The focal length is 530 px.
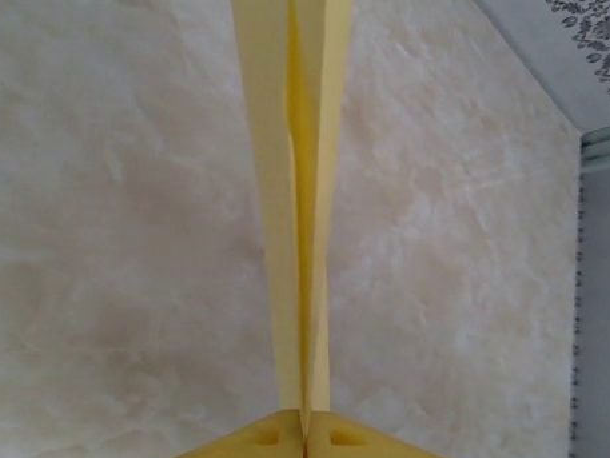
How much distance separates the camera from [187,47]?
0.910 ft

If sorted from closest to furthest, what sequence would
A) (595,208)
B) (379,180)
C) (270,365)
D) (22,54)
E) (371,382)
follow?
(22,54)
(270,365)
(371,382)
(379,180)
(595,208)

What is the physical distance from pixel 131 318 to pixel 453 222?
0.271m

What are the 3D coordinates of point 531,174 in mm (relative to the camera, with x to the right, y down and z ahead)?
(226, -54, 526)

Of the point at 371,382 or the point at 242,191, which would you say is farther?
the point at 371,382

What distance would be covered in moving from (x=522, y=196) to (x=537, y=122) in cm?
10.5

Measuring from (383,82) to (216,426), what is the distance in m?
0.265

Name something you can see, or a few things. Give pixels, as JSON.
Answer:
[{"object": "paper plane", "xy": [264, 115]}]

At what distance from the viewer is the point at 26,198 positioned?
0.691 feet

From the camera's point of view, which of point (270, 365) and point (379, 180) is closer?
point (270, 365)

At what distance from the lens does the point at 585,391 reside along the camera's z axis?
0.562 metres

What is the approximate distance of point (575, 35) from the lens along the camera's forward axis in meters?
0.570

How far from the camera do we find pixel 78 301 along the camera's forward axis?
0.711 feet

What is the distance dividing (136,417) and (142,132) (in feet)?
0.428

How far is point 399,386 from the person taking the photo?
0.340 m

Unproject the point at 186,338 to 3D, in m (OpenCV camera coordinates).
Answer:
(-0.056, 0.052, 0.246)

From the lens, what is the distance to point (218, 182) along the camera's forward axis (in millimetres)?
275

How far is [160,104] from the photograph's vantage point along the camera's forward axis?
10.24 inches
